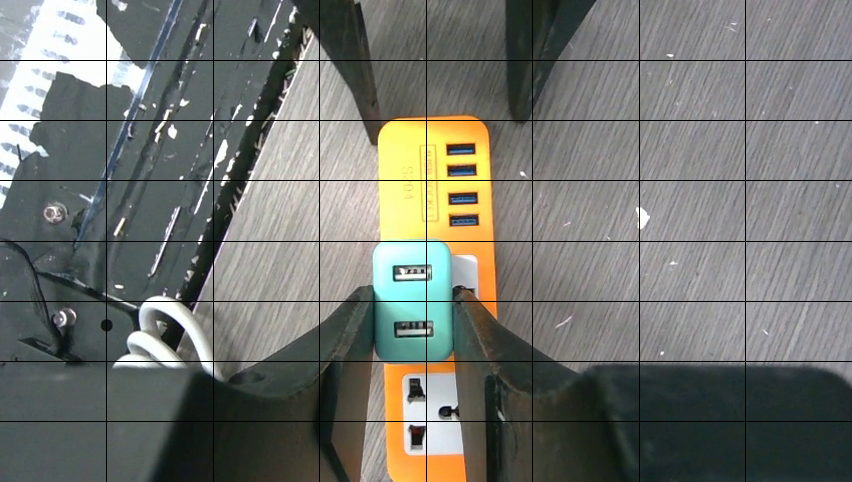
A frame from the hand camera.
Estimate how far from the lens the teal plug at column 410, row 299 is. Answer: approx. 13.3 cm
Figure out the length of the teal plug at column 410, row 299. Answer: approx. 3.8 cm
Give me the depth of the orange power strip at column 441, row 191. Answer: approx. 18.3 cm
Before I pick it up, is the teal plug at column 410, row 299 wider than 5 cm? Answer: no
